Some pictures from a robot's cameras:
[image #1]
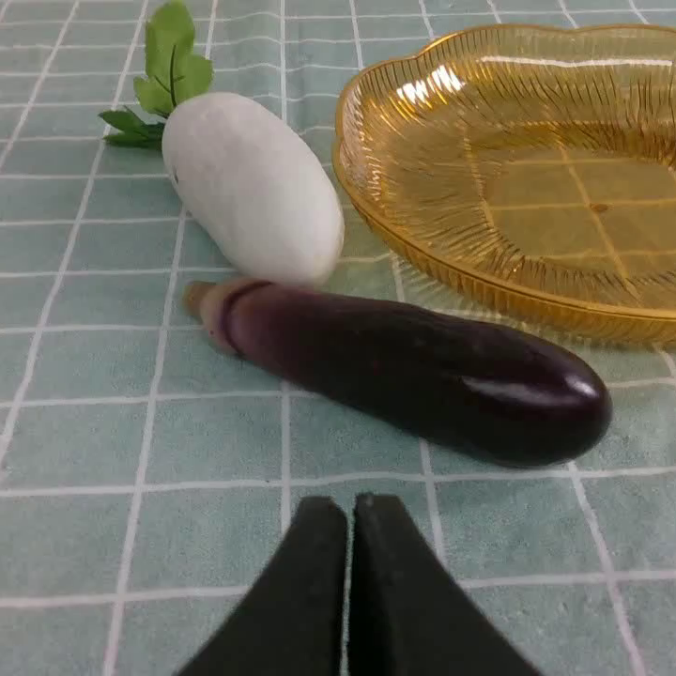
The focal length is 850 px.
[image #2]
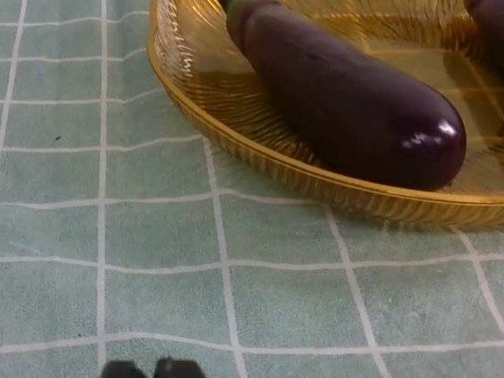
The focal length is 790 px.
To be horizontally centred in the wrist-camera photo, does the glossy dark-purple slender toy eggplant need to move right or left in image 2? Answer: Left.
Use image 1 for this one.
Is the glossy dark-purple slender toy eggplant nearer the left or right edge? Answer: Right.
